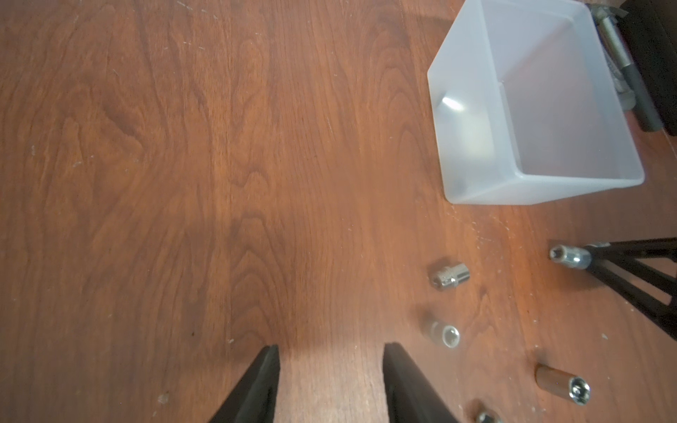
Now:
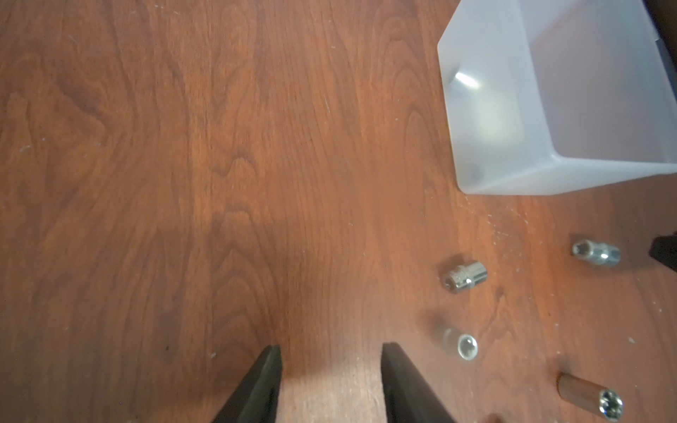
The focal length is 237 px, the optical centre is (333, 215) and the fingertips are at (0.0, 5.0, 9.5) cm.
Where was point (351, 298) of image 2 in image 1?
[350, 294]
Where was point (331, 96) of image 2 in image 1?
[333, 118]
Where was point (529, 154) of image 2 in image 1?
[498, 171]
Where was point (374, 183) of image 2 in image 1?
[370, 193]
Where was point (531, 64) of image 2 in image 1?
[501, 97]
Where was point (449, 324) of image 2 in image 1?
[437, 318]
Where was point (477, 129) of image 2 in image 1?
[461, 147]
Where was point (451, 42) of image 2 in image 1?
[439, 71]
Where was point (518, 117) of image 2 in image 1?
[491, 140]
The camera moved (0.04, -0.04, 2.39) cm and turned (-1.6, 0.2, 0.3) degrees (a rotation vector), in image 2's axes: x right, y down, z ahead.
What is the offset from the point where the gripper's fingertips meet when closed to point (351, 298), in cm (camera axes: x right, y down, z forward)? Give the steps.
Match in image 1: (350, 294)
Lens distortion: small, but non-square pixels can throw off triangulation
Estimated depth ≈ 15.3 cm
Right of the camera ≈ 1.2 cm
Down from the camera ≈ 5.0 cm
Offset = (right, down, depth) - fingertips = (1.2, 5.0, 15.3) - (0.0, 5.0, 9.5) = (1.2, 0.0, 5.8) cm
If I closed now, would that point be between the fingertips? no
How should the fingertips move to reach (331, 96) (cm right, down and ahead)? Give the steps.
Match in image 1: (333, 118)
Lens distortion: small
Without the rotation = (333, 118) rotated by (1.6, -0.2, -0.3) degrees = (332, 110)
Parallax in y = 110 - 96 = 14 px
Pixels from centre = 110 - 215 = -105 px
Depth = (focal length * move down - pixels from centre * move ahead) / parallax = (237 * (-0.04) - (-105) * 2.39) / 14 = (-9.48 - (-250.95)) / 14 = 241.47 / 14 = 17.2 cm
Right of the camera ≈ -0.2 cm
Down from the camera ≈ -8.2 cm
Offset = (right, down, depth) - fingertips = (-0.2, -8.2, 17.2) - (0.0, 5.0, 9.5) = (-0.2, -13.2, 7.7) cm
If I closed now, would that point be between the fingertips? no
